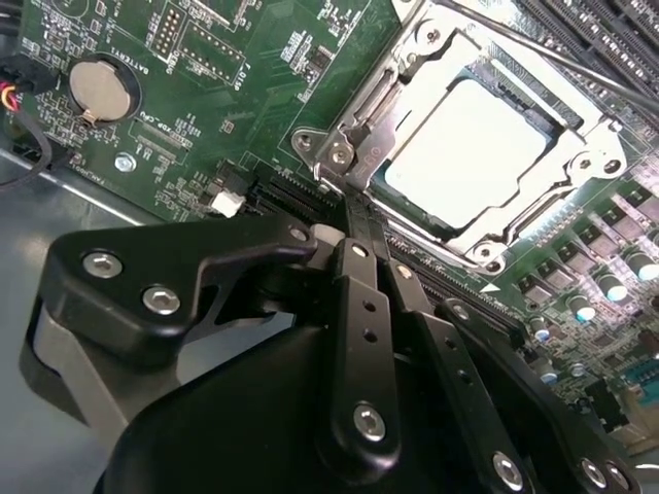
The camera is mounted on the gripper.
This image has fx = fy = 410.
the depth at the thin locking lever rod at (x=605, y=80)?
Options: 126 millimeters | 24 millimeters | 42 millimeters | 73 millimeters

126 millimeters

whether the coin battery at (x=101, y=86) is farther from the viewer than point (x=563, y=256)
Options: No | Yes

No

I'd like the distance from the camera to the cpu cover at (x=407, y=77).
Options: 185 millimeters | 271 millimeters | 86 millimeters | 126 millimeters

126 millimeters

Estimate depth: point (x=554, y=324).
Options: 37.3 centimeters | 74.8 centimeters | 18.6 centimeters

18.6 centimeters

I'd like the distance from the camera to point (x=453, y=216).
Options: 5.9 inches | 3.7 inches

5.9 inches

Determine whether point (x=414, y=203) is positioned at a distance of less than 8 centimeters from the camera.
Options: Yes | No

No

